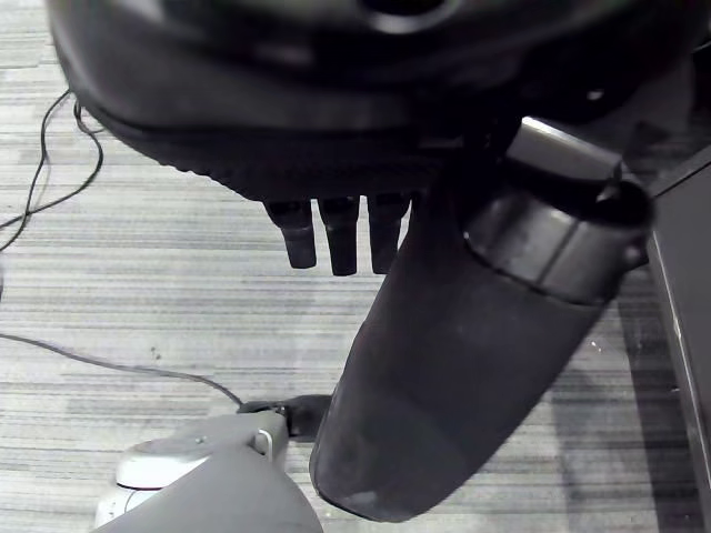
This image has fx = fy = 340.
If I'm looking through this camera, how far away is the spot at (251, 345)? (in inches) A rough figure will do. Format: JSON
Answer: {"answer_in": 23}
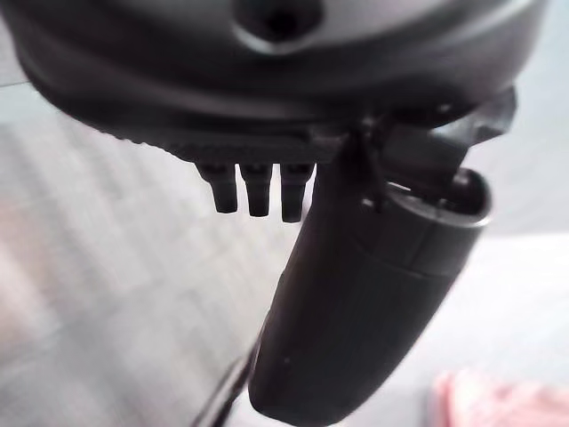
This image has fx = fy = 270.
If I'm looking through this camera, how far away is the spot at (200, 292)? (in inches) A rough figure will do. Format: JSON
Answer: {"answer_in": 34}
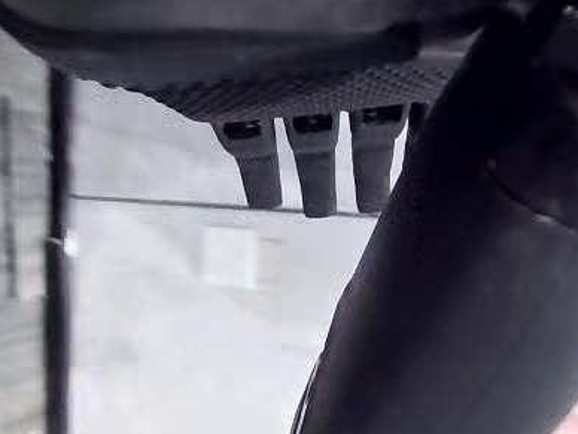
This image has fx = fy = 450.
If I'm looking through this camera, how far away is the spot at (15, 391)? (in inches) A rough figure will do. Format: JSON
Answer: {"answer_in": 29}
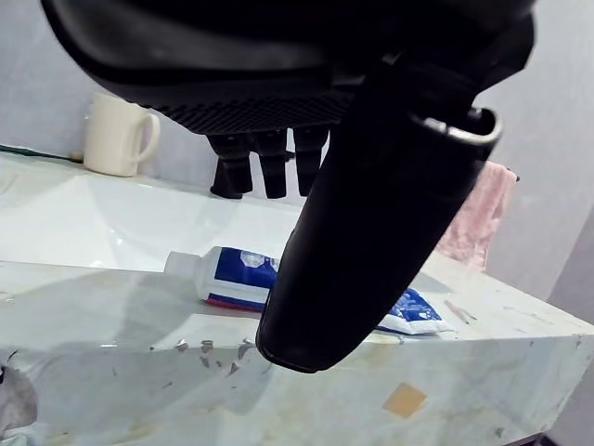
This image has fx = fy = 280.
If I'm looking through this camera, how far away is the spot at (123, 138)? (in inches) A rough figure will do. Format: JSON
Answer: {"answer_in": 17}
